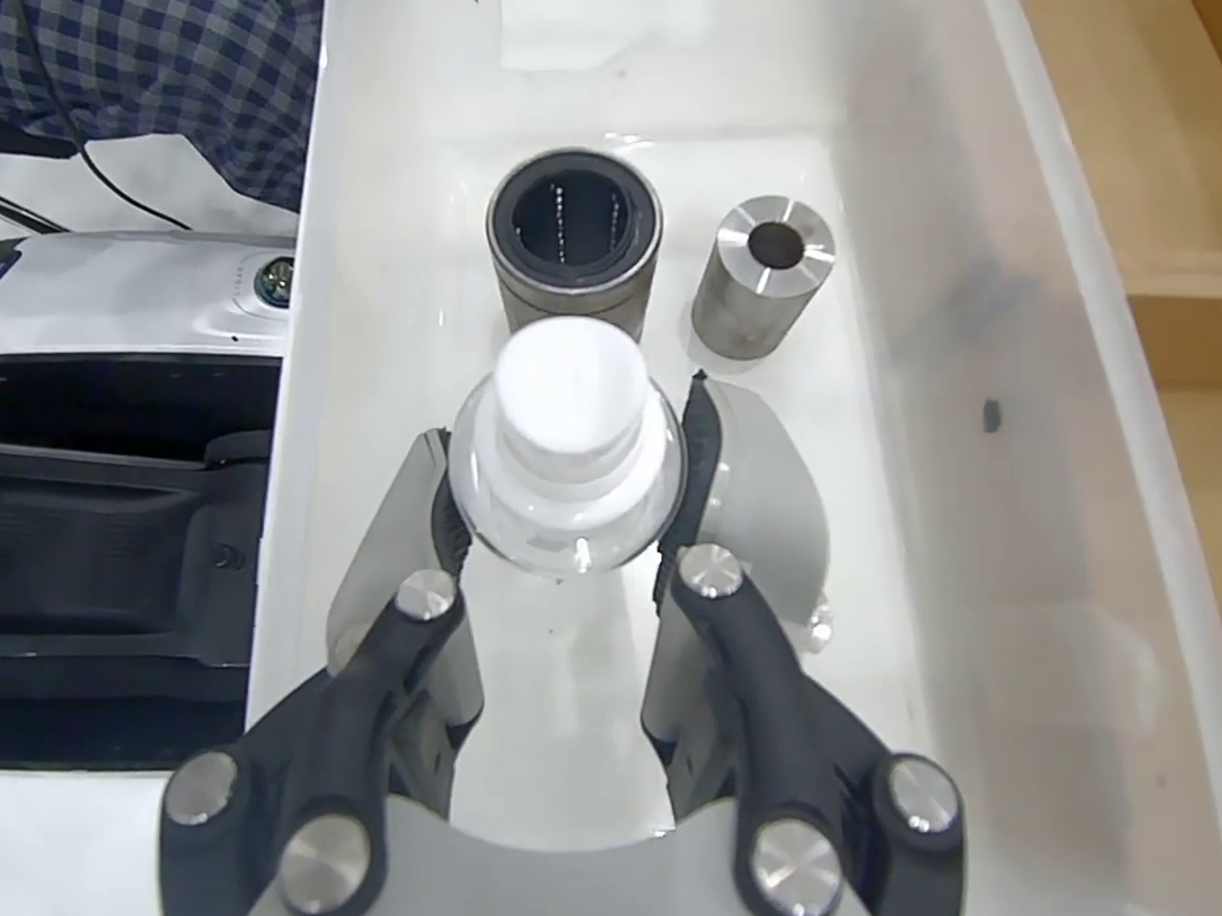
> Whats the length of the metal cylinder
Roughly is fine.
Roughly 6 cm
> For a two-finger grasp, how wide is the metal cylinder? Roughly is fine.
Roughly 4 cm
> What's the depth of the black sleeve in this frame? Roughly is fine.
Roughly 21 cm
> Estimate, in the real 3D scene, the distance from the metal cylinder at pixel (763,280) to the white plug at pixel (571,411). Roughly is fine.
Roughly 13 cm
